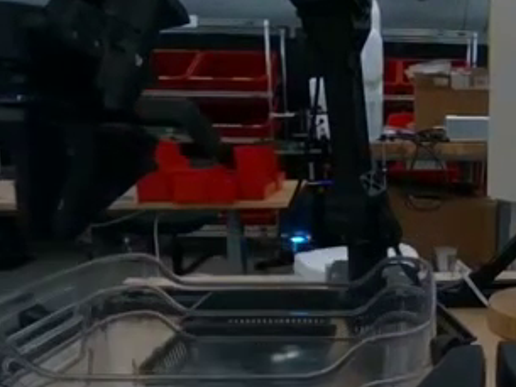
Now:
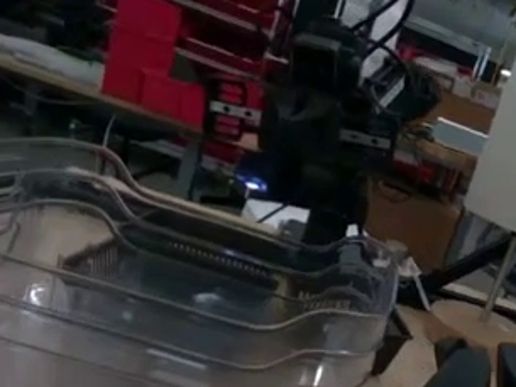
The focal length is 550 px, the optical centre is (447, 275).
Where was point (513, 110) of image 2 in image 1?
[504, 89]
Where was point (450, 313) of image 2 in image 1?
[509, 302]
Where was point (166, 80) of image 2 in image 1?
[190, 171]
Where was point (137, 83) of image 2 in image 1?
[167, 183]
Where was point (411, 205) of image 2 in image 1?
[449, 208]
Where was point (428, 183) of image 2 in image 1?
[458, 182]
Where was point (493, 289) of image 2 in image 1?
out of view
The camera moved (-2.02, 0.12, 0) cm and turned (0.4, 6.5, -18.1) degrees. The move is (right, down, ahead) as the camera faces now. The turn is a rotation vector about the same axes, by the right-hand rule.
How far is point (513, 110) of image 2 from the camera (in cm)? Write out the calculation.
Same point in image 1: (504, 89)
Lens distortion: small
With the camera's turn undone = (504, 89) rotated by (-0.4, -6.5, 18.1) degrees = (496, 112)
Shift in x = 496 - 513 = -17 px
Pixels from centre = 496 - 447 = 49 px
Depth = (focal length · move right - pixels from centre · move ahead) / shift = (550 · (-2.02) - 49 · 0) / (-17) = (-1111 - 0) / (-17) = -1111 / (-17) = 65.4 cm
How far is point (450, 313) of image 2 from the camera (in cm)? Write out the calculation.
Same point in image 1: (509, 302)
Lens distortion: small
With the camera's turn undone = (509, 302) rotated by (-0.4, -6.5, 18.1) degrees = (435, 314)
Shift in x = 435 - 450 = -15 px
Pixels from centre = 435 - 447 = -12 px
Depth = (focal length · move right - pixels from centre · move ahead) / shift = (550 · (-2.02) - (-12) · 0) / (-15) = (-1111 - 0) / (-15) = -1111 / (-15) = 74.1 cm
